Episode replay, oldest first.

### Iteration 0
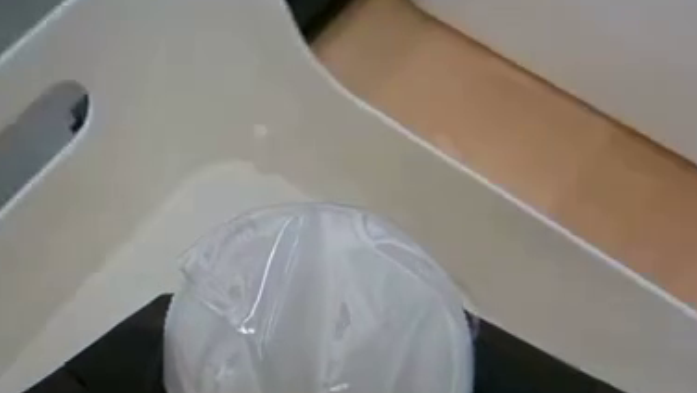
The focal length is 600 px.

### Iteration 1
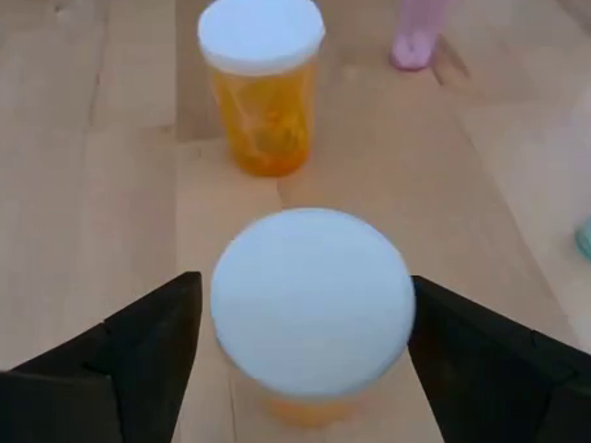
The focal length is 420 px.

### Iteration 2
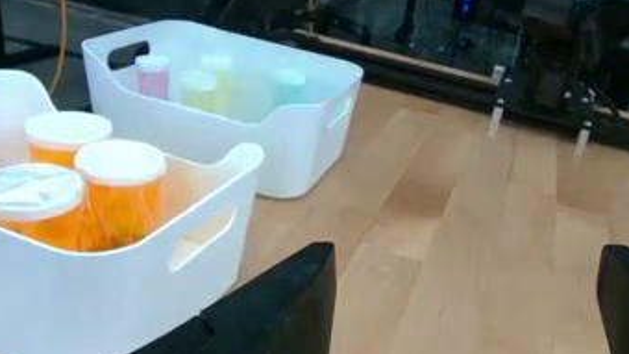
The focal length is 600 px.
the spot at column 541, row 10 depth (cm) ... 64
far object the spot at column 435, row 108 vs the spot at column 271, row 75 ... spot at column 435, row 108
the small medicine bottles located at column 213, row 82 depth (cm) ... 58
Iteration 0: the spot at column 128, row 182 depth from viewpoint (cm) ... 16
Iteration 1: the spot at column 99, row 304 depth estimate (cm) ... 16
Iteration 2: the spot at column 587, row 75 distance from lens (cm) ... 68
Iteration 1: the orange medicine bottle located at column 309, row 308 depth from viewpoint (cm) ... 9
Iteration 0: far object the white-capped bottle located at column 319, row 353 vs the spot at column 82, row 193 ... spot at column 82, row 193
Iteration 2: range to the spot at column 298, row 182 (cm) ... 47
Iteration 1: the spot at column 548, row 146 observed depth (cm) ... 20
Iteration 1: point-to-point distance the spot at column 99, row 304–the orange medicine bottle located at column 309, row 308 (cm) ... 11
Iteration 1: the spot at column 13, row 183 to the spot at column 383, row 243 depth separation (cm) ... 10
